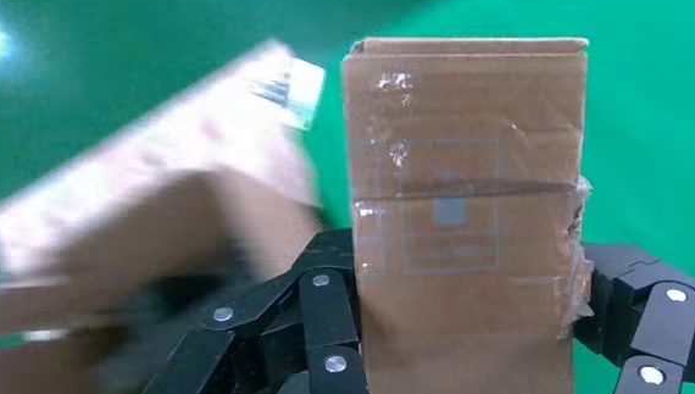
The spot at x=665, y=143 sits 0.502 metres from the camera.
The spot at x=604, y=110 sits 0.518 metres from the camera.
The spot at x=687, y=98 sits 0.501 metres from the camera.
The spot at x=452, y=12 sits 0.557 metres from the camera.
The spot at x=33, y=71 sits 0.647 metres from the camera.
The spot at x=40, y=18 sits 0.650 metres from the camera.
